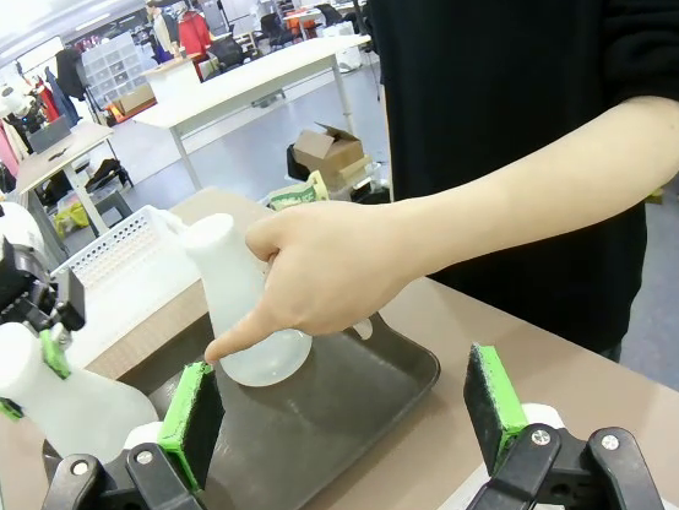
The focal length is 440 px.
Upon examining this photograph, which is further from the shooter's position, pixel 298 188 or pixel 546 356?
pixel 298 188

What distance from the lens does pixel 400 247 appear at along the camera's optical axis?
25.9 centimetres

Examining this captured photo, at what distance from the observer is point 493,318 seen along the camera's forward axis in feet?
1.447

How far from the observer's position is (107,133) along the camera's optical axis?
2066mm

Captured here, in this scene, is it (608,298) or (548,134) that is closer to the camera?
(548,134)

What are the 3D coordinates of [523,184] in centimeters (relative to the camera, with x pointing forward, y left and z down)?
(26.9, -11.9, -4.6)

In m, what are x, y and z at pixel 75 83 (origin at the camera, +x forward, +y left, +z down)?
(3.261, 2.339, -1.531)

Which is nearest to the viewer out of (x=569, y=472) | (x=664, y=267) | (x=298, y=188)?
(x=569, y=472)

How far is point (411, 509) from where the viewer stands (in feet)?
1.008

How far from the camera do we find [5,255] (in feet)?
0.985

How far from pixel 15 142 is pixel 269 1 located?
3.963 meters

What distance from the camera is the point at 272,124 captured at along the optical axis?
4070 mm

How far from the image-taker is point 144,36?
16.285 ft

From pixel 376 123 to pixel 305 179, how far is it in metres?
1.220

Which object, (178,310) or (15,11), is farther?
(15,11)

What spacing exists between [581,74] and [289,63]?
1962mm

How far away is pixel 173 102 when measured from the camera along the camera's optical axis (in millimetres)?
2077

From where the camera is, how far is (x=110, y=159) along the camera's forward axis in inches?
152.71

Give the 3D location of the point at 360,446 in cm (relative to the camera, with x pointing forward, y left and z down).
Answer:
(36.2, -1.9, 16.6)

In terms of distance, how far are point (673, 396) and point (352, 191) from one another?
2.050 m

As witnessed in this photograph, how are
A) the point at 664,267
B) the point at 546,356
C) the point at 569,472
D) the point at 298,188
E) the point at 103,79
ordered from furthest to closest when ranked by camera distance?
the point at 103,79
the point at 298,188
the point at 664,267
the point at 546,356
the point at 569,472

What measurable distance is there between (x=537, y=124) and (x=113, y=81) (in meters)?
5.984

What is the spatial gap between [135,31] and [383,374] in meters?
6.026
